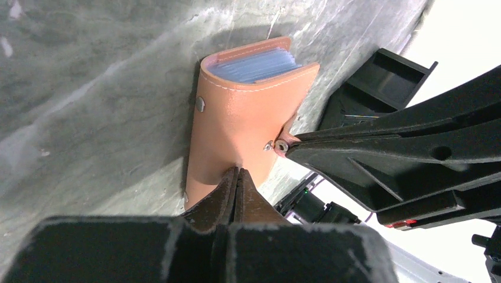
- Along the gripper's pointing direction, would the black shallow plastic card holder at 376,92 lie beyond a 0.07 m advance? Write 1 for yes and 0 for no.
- 1
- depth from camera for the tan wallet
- roughly 0.116 m
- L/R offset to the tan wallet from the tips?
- right 0.004 m
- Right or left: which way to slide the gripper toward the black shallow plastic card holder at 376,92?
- right
